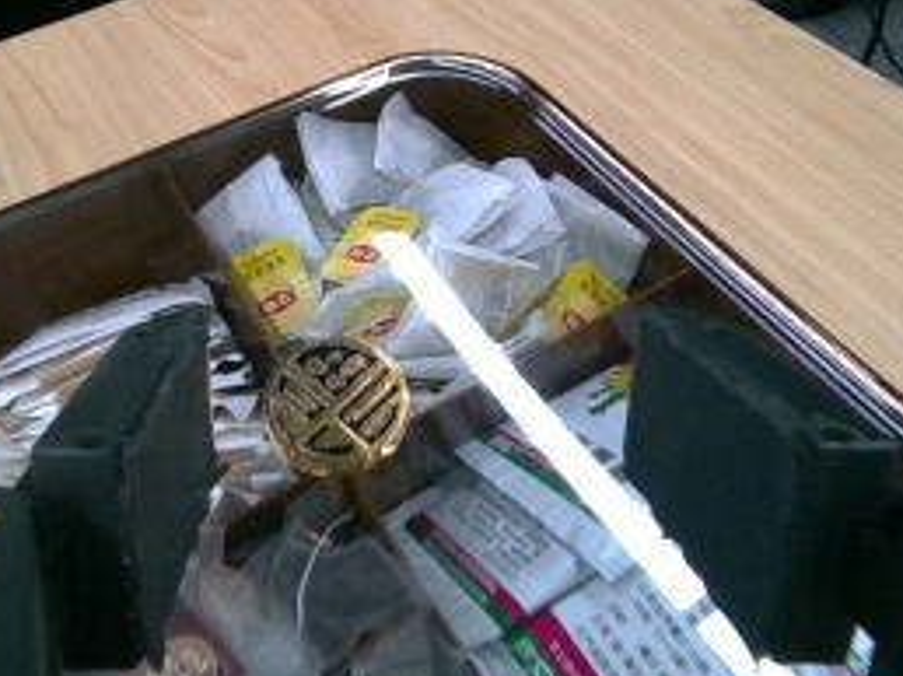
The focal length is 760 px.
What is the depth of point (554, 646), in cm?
17.1
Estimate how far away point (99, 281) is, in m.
0.27
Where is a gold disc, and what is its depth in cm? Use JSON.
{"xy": [337, 387], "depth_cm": 17.7}
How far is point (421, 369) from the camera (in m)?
0.22
